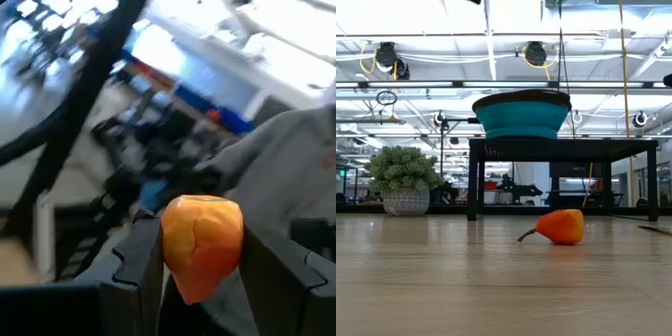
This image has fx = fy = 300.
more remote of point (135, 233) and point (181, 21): Point (181, 21).
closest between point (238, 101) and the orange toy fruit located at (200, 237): The orange toy fruit located at (200, 237).
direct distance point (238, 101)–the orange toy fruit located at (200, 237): 489.6cm.
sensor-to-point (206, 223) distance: 8.5cm.
